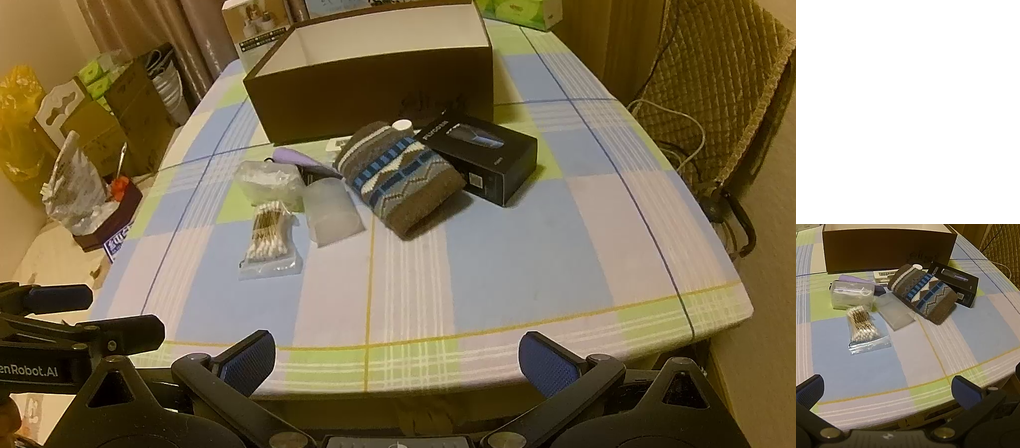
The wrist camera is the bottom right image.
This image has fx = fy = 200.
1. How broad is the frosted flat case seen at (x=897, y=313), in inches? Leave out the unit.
2.1
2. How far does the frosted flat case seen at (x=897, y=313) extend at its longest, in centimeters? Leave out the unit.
8.0
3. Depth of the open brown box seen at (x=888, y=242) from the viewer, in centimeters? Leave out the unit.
44.0
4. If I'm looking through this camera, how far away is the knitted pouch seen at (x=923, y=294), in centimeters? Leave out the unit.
39.8
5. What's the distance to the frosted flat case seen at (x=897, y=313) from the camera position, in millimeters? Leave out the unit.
392
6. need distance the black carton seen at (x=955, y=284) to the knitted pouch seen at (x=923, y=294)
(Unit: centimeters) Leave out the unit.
9.1
